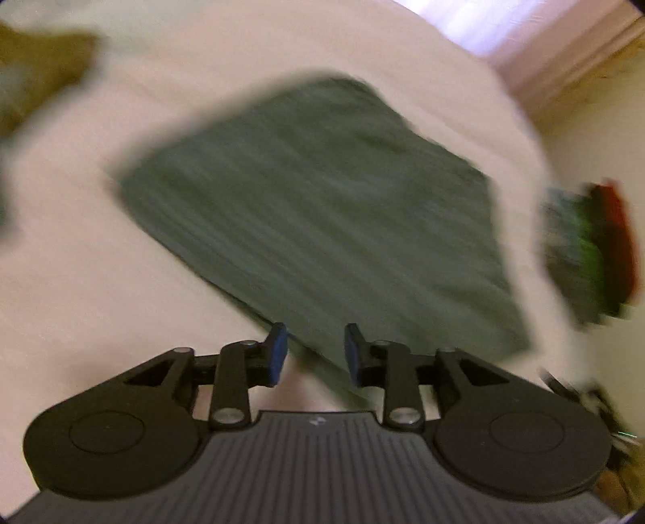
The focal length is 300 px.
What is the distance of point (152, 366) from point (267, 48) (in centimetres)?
41.5

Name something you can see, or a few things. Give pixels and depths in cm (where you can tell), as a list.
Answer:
- dark green knitted garment (322, 225): 26.9 cm
- cream blanket (100, 314): 16.7 cm
- olive-brown garment (36, 68)

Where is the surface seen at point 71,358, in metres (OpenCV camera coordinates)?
(-0.170, 0.067, 0.146)

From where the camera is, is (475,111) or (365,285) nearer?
(365,285)

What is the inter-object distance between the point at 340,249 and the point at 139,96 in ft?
0.847

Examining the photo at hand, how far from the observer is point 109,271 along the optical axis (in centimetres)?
17.9

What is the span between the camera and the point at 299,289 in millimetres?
238

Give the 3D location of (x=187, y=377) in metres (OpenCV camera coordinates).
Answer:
(-0.040, 0.035, 0.081)

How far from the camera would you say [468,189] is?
0.414 meters

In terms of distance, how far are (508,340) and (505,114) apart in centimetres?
67.2

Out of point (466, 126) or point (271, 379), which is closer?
point (271, 379)

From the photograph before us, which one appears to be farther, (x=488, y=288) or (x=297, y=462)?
(x=488, y=288)

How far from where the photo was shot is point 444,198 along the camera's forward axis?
376 millimetres

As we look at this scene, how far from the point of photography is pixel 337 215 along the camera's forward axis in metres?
0.281

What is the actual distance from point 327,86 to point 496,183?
1.190 ft

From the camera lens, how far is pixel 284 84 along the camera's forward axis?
1.047 ft

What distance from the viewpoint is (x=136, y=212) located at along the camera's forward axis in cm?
20.0

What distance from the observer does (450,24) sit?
3.486ft
